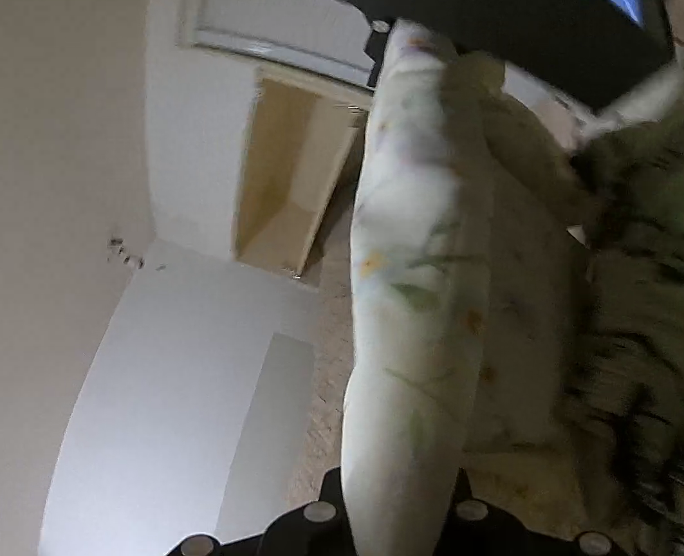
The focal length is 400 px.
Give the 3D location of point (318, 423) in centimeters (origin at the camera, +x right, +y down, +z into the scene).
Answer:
(-7.5, 41.5, 108.8)

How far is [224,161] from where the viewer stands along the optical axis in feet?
3.64

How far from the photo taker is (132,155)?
1.01 m

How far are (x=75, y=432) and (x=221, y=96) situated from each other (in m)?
1.06

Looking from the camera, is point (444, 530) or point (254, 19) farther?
point (254, 19)

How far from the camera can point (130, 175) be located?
1046 mm

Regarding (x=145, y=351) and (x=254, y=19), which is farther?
(x=145, y=351)

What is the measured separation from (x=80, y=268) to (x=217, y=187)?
1.602 ft

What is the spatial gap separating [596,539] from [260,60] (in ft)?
3.27

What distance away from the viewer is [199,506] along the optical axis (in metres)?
0.97

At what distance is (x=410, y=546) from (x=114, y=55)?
1023mm

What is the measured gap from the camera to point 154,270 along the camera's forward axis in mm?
1334

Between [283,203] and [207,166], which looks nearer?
[207,166]

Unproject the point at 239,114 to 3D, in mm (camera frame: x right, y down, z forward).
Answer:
(-281, -441, 978)

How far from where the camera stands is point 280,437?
1150 millimetres

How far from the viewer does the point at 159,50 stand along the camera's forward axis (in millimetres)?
835

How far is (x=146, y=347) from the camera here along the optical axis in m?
1.19

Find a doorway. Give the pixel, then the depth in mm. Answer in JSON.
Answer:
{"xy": [291, 170], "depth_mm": 1486}
